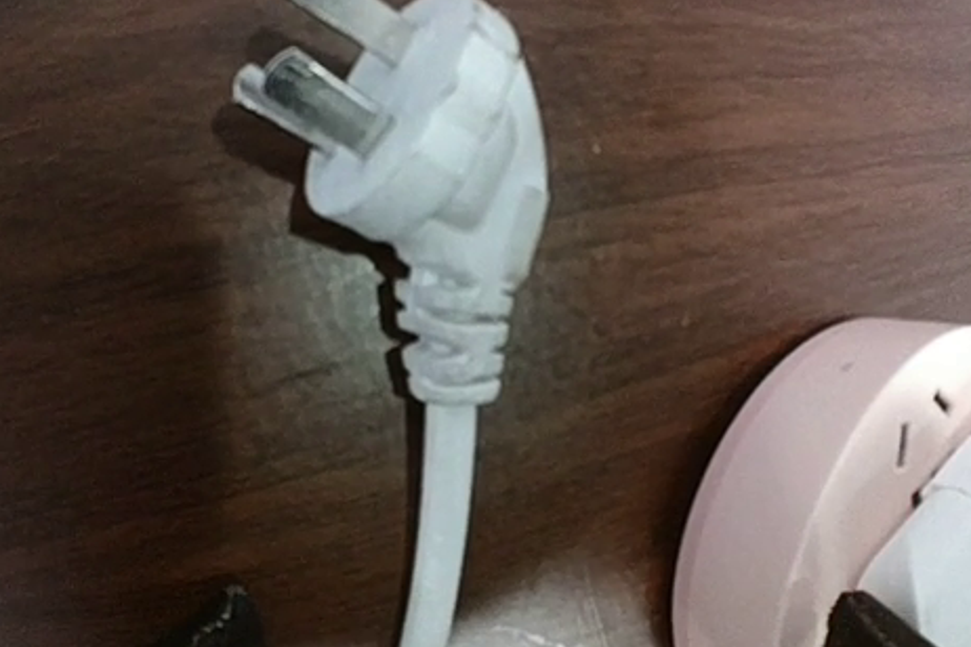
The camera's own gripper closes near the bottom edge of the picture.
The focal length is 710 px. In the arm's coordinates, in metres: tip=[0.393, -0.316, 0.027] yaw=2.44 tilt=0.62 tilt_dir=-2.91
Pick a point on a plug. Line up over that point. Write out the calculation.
Plug: pixel (427, 158)
Spot straight below the gripper: (499, 593)
Gap right in the image ≈ -0.020 m
Gap up in the image ≈ 0.064 m
Image right, in the arm's axes = (cos(yaw), sin(yaw)) = (cos(2.44), sin(2.44)) = (-0.764, 0.645)
Image up, in the arm's axes = (-sin(yaw), cos(yaw)) = (-0.645, -0.764)
Move = gap right · image right + gap up · image up = -0.020 · (-0.764, 0.645) + 0.064 · (-0.645, -0.764) = (-0.026, -0.062) m
Target = tip + move = (0.393, -0.316) + (-0.026, -0.062) = (0.367, -0.378) m
Distance to move = √((-0.026)² + (-0.062)²) = 0.067 m
Lined up before the move (within 0.02 m)? 0.067 ≥ 0.02, so no
